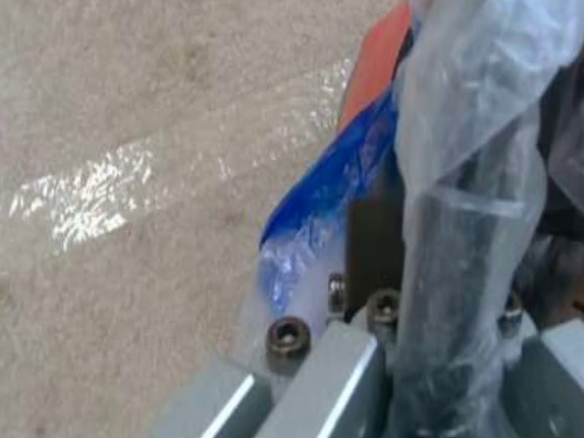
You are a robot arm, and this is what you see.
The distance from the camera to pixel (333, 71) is 0.385m.
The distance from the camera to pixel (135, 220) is 0.374m.
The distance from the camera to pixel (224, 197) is 0.377m.
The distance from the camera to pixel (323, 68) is 0.384m.
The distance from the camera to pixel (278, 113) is 0.380m.
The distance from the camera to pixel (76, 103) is 0.376m.
